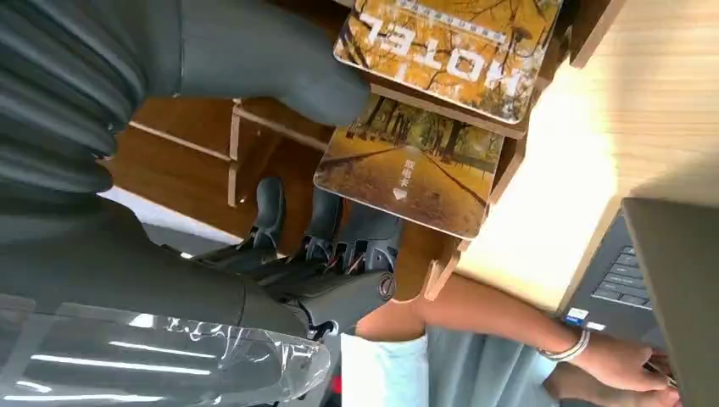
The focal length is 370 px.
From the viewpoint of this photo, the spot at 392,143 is 12.7 cm away.
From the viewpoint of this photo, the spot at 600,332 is 42.3 cm away.
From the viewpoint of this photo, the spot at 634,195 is 25.2 cm away.
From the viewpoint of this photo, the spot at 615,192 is 25.6 cm away.
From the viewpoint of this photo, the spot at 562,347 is 42.9 cm away.
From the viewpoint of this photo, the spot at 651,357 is 42.1 cm away.
